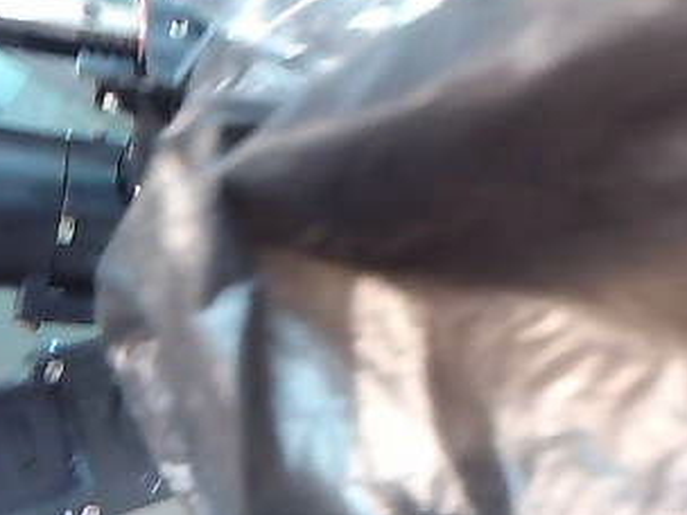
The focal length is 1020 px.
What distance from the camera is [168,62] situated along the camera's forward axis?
0.299 m

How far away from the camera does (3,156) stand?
0.366m

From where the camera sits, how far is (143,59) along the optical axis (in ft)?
1.004

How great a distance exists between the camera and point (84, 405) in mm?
376
